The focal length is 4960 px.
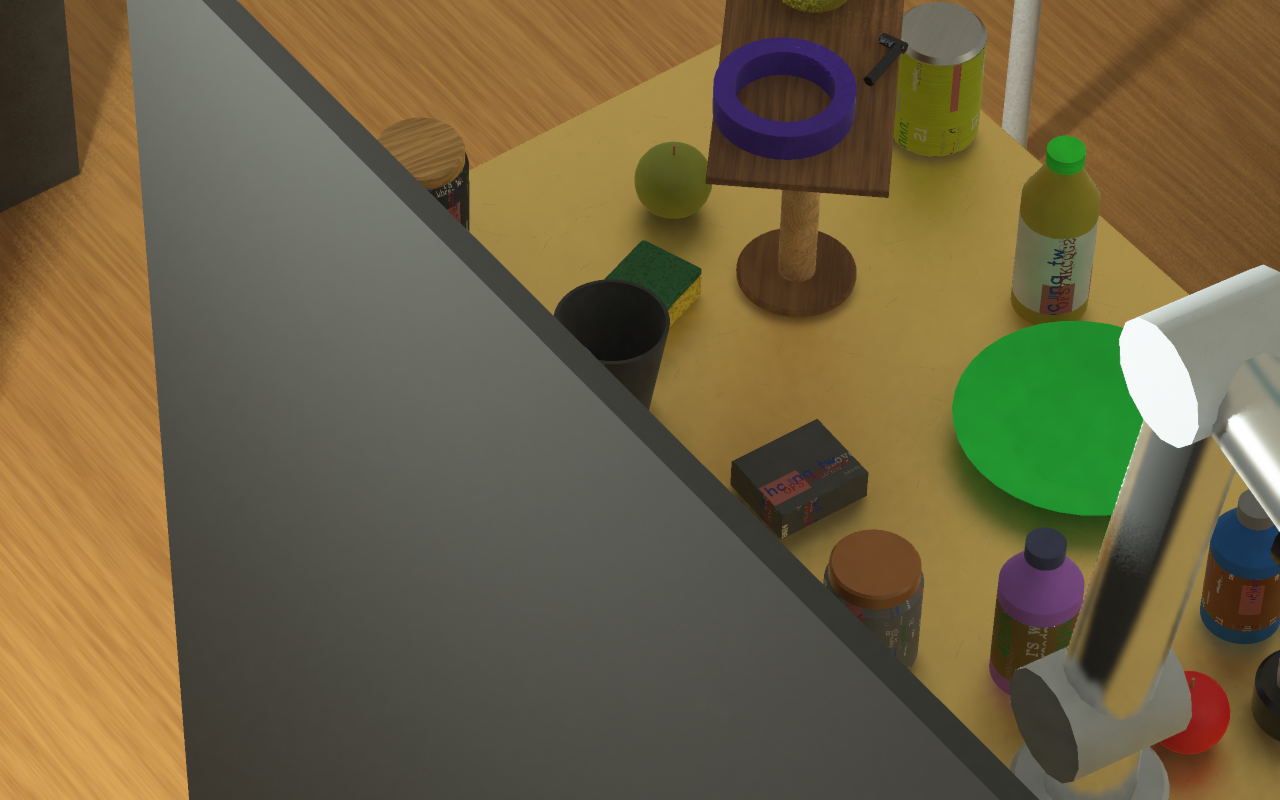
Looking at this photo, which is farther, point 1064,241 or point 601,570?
point 1064,241

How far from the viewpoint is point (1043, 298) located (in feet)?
12.724

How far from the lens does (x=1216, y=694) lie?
11.760 ft

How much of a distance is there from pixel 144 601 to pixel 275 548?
2.995 feet

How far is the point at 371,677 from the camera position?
3.842 m

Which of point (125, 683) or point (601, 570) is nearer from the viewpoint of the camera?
point (601, 570)

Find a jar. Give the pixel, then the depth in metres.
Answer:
[880, 587], 3.583 metres

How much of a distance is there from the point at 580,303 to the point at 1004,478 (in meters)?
0.351

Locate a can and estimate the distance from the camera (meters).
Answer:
(940, 79), 3.959 meters

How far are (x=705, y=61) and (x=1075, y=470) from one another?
0.532 m

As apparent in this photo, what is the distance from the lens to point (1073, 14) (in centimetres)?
536.7

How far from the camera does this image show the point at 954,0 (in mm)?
5378

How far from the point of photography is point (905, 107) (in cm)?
399.7

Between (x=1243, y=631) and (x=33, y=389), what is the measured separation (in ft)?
5.502

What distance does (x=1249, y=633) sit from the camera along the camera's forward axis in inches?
144.71

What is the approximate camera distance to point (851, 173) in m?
3.694

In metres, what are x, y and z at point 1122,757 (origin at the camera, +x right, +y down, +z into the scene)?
(0.338, 0.250, 3.470)

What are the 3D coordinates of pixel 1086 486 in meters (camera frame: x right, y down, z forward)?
(0.341, 0.066, 3.783)

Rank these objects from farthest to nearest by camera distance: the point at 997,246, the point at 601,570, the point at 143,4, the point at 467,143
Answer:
the point at 467,143 → the point at 997,246 → the point at 143,4 → the point at 601,570
